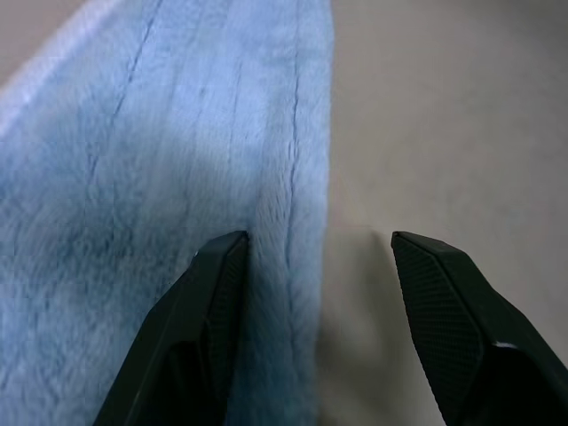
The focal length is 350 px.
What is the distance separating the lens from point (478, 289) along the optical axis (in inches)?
2.66

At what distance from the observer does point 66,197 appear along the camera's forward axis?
3.76 inches

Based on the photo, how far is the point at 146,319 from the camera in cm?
6.4

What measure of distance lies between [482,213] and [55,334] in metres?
0.142

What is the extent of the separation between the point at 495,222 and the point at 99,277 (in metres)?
0.134

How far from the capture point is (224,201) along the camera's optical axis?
104 mm

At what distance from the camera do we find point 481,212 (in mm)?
133

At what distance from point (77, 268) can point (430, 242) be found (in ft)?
0.291

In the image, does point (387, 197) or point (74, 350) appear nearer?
point (74, 350)

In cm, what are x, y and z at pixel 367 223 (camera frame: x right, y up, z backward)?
(2.8, -0.3, -11.7)

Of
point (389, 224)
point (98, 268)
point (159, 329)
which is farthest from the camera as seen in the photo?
point (389, 224)

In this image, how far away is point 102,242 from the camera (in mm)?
91

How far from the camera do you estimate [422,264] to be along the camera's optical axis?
8.3cm

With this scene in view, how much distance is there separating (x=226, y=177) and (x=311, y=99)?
0.165ft

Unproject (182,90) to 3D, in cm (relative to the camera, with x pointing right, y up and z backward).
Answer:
(-3.7, 4.5, -12.5)

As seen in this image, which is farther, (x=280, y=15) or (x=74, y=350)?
(x=280, y=15)

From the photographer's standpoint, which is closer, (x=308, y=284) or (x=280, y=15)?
(x=308, y=284)

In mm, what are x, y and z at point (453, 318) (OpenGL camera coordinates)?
(33, -20, -67)

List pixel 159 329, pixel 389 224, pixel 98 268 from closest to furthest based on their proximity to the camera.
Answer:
pixel 159 329 < pixel 98 268 < pixel 389 224

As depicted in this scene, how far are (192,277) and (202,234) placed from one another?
0.029 m

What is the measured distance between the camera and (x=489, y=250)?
0.405 feet

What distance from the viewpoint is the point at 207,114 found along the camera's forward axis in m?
0.121

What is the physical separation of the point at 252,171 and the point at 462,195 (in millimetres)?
84
